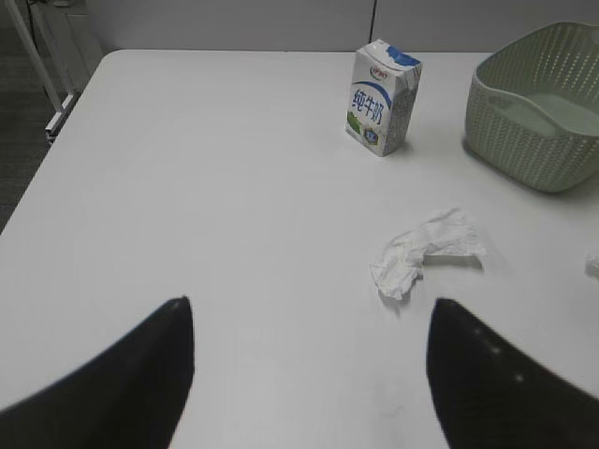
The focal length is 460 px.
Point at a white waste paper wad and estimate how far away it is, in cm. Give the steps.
Location: (445, 234)
Edges: (374, 279), (471, 226)
Size in pixels = sqrt((471 - 374)^2 + (279 - 226)^2) = 111 px
Real size ≈ 10.8 cm
Depth = focal length * real size / size in pixels = 460 * 10.8 / 111 = 44.8 cm
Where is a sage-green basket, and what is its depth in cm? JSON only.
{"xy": [527, 128], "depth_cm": 44.8}
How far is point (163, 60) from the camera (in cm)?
67.7
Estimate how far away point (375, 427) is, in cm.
33.5
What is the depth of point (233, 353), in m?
0.373
